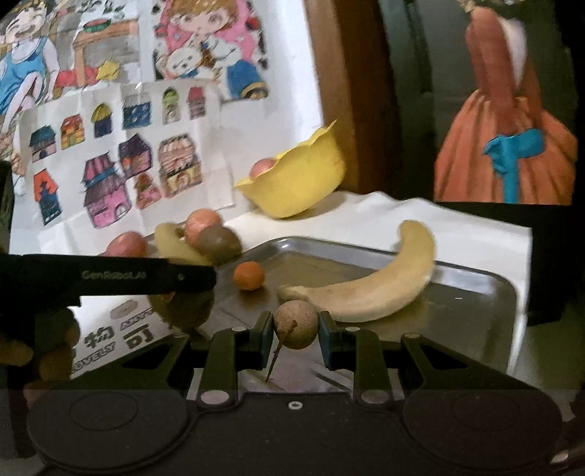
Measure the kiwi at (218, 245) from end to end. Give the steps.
Physical size ~ 4.4 cm
Endpoints: (208, 256), (233, 231)
Size in pixels = sqrt((233 - 208)**2 + (256 - 231)**2) = 35 px
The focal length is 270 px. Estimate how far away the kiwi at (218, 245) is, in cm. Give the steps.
Distance from the camera = focal length * physical size / size in pixels = 270 * 4.4 / 35 = 33.9 cm
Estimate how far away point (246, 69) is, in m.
0.465
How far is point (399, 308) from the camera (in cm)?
20.2
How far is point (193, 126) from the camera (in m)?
0.424
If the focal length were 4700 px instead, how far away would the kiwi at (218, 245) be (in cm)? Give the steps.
Distance from the camera = focal length * physical size / size in pixels = 4700 * 4.4 / 35 = 590.9 cm
